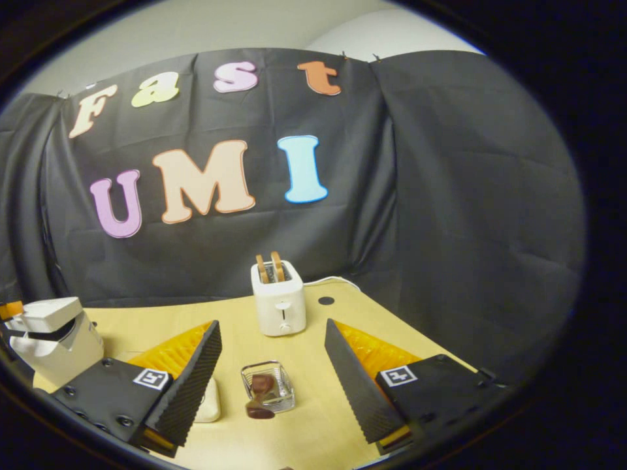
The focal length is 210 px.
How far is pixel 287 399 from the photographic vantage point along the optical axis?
235 mm

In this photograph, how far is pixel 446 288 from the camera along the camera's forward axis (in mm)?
736

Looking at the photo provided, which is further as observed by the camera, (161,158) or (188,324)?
(161,158)

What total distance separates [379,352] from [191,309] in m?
0.727

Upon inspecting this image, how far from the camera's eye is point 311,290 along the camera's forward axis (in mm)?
778

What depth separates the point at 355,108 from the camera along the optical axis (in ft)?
2.785

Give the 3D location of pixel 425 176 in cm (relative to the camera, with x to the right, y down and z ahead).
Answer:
(49.9, -28.3, 78.8)

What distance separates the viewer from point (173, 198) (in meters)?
0.643

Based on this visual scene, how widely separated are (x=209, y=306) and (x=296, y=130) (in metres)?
0.861

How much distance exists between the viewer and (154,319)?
0.510 meters

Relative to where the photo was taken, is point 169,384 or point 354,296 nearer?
point 169,384

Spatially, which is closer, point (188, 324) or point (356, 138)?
point (188, 324)

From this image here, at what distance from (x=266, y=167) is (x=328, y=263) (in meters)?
0.499

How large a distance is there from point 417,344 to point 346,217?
591 millimetres

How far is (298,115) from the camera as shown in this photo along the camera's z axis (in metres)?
0.769

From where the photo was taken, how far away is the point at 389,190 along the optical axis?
0.899 metres

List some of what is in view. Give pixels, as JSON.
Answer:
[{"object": "clear wire-rimmed chopstick holder", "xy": [268, 386]}]

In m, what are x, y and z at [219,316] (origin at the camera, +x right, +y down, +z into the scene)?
(-0.297, 0.306, 0.589)
